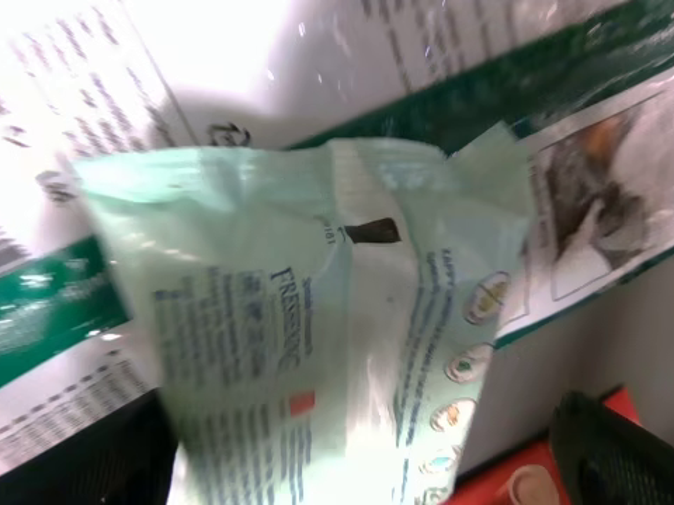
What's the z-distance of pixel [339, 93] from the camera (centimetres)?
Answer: approximately 10 cm
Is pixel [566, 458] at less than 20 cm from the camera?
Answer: yes
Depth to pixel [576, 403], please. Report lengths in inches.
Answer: approximately 3 in
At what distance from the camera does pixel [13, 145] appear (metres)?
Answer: approximately 0.09 m
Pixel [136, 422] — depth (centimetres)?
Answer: approximately 8 cm
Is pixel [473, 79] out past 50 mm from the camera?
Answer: yes
